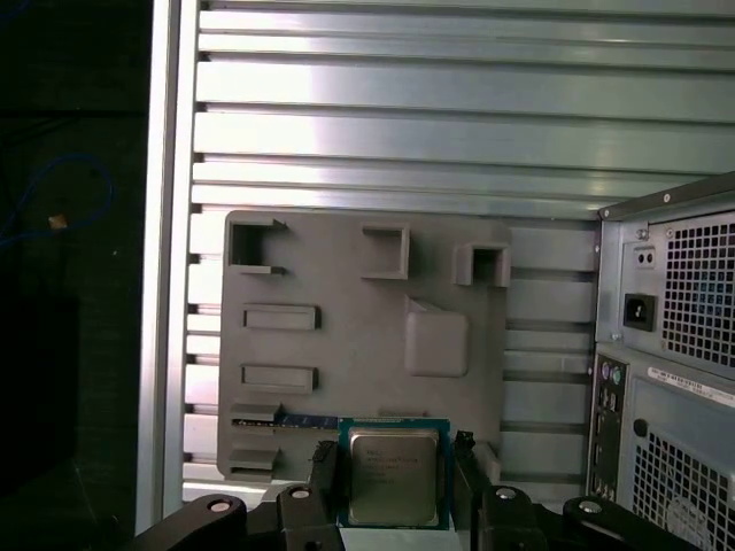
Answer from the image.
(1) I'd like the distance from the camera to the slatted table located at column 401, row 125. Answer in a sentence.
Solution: Measured from the camera, the slatted table located at column 401, row 125 is 14 in away.
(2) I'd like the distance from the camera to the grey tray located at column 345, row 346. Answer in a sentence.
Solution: Measured from the camera, the grey tray located at column 345, row 346 is 14 in away.
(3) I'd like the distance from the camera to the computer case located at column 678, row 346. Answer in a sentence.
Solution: Measured from the camera, the computer case located at column 678, row 346 is 11 in away.
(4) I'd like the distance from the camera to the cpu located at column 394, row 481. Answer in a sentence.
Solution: Measured from the camera, the cpu located at column 394, row 481 is 6 in away.
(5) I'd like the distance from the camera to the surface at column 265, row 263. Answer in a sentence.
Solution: Measured from the camera, the surface at column 265, row 263 is 14 in away.
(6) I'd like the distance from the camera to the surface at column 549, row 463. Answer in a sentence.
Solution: Measured from the camera, the surface at column 549, row 463 is 14 in away.
